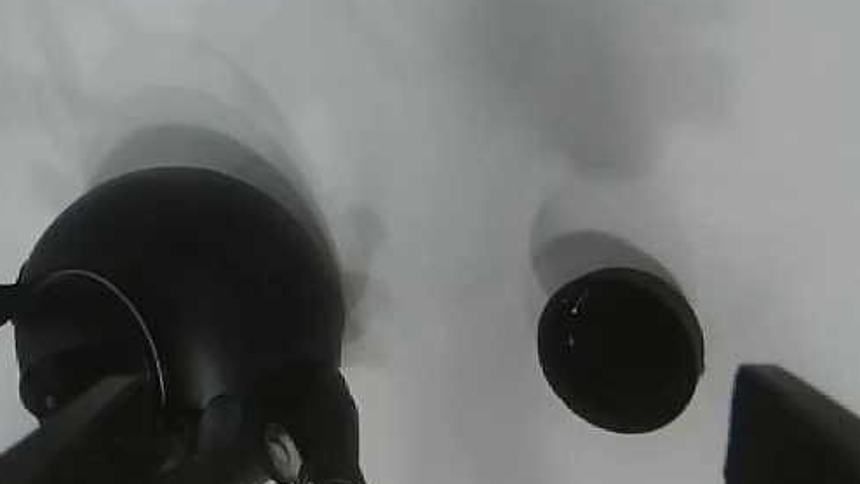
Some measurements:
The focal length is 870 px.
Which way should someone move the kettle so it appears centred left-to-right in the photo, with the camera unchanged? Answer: Right
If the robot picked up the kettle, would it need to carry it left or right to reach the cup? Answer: Right
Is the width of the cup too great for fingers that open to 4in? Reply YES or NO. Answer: NO
